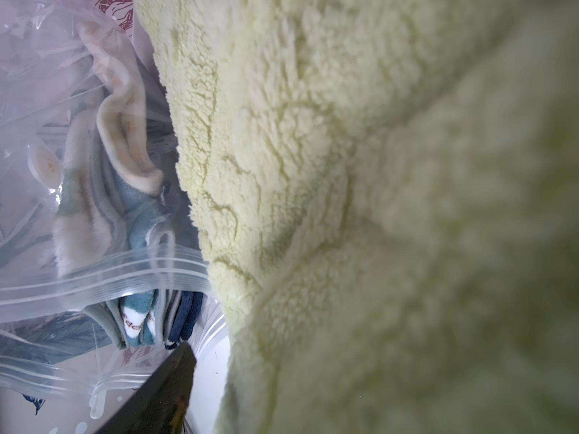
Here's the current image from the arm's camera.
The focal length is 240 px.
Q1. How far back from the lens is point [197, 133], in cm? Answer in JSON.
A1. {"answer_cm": 11.7}

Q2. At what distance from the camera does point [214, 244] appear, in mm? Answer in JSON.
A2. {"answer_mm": 121}

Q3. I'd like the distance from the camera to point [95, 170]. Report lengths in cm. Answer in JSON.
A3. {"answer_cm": 19.6}

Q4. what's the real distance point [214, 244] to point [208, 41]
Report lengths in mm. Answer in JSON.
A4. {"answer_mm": 82}

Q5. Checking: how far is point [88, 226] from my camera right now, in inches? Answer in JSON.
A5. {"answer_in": 7.1}

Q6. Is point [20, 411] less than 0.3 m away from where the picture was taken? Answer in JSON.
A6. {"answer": false}

